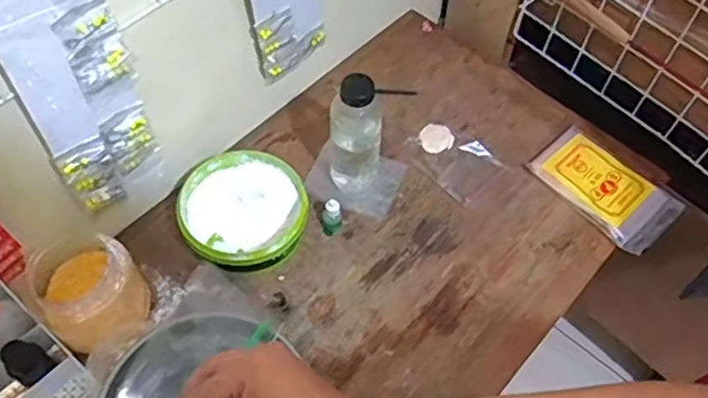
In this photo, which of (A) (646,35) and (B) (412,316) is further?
(A) (646,35)

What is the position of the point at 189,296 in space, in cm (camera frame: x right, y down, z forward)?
(-20.0, 11.9, 79.8)

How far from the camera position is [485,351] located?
79.3 cm

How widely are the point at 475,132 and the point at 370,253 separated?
0.26 meters

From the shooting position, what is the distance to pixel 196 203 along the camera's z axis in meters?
0.84

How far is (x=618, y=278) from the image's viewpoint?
3.918 feet

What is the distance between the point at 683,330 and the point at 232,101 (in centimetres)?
88.7

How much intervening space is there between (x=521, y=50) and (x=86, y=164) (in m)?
0.71

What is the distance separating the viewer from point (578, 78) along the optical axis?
3.370 feet

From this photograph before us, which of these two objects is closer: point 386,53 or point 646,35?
point 646,35

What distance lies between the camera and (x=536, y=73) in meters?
1.09

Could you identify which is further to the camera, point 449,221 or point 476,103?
point 476,103

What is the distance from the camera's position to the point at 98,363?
2.397 feet

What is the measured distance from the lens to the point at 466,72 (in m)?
1.02

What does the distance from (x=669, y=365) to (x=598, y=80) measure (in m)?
0.62

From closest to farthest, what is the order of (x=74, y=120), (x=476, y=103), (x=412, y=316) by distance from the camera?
(x=74, y=120), (x=412, y=316), (x=476, y=103)

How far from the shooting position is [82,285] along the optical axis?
0.78 m

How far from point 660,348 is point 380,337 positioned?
2.371 feet

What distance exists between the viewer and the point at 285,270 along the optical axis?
83.6 cm

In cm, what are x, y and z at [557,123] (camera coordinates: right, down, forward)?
(30.6, -11.4, 97.0)

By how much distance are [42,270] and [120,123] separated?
8.37 inches

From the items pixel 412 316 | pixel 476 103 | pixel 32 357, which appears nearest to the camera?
pixel 32 357

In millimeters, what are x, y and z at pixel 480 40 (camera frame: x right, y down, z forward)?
(219, -273, 1125)
